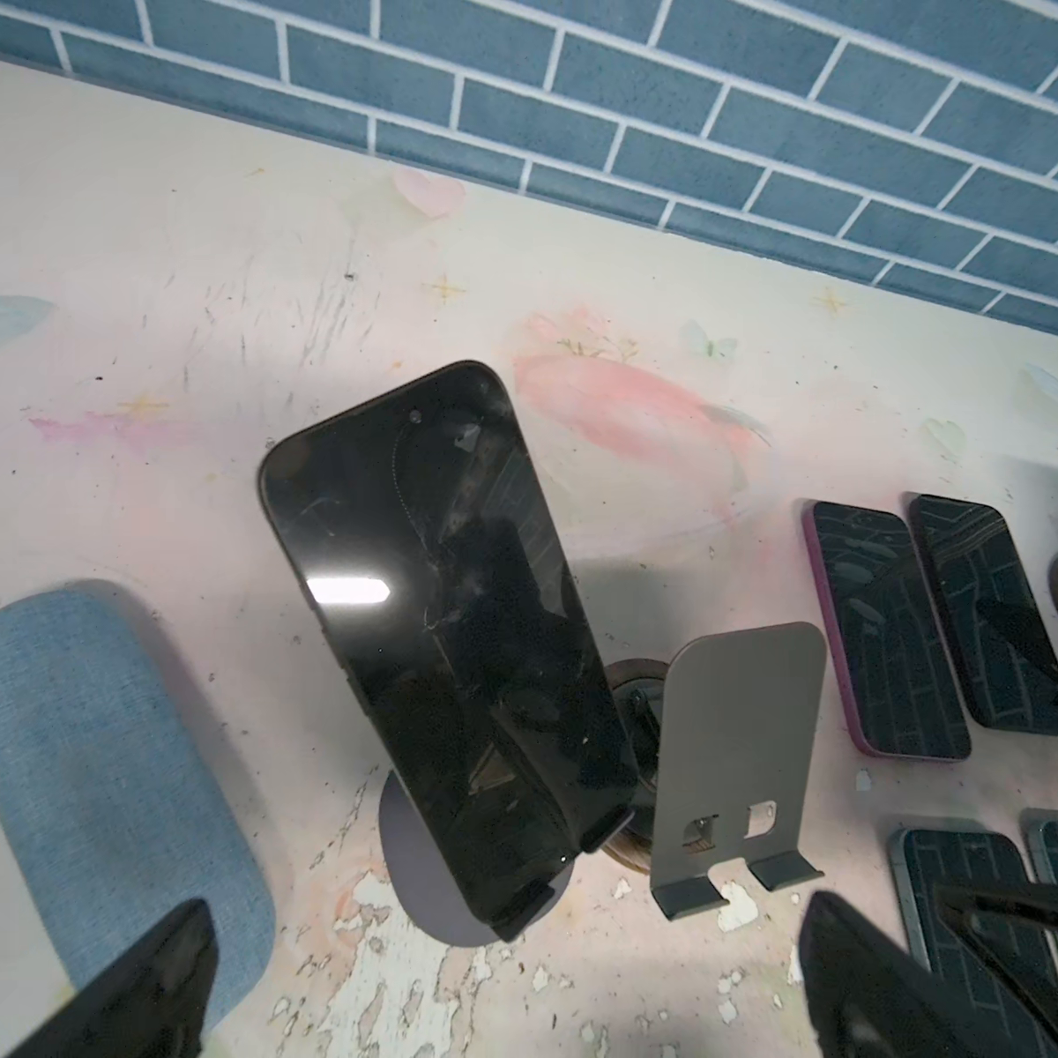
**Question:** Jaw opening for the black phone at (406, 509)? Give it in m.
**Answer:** 0.070 metres

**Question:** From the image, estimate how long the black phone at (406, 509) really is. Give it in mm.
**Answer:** 143 millimetres

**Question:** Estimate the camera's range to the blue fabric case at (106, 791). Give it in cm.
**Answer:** 20.5 centimetres

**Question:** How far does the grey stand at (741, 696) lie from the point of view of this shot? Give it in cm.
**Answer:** 21.4 centimetres

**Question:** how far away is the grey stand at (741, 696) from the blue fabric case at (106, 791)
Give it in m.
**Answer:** 0.225 metres

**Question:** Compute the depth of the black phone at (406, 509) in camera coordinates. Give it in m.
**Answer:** 0.153 metres

